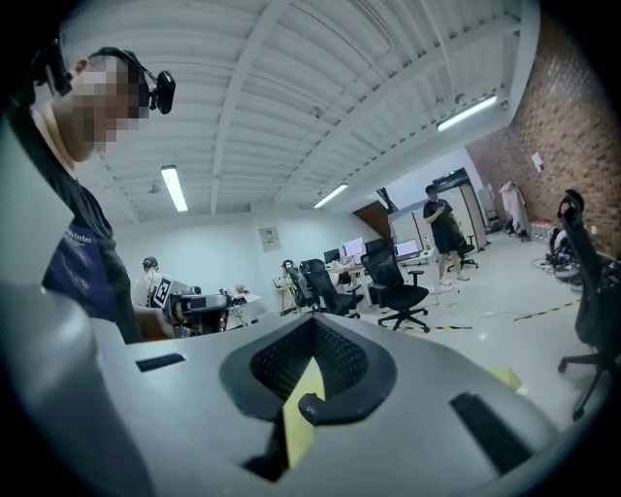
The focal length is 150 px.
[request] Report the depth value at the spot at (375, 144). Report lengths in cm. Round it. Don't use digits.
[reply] two hundred forty centimetres
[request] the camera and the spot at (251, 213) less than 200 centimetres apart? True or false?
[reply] false
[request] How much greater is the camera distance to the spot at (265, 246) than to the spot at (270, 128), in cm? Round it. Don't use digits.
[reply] one hundred seventy-nine centimetres
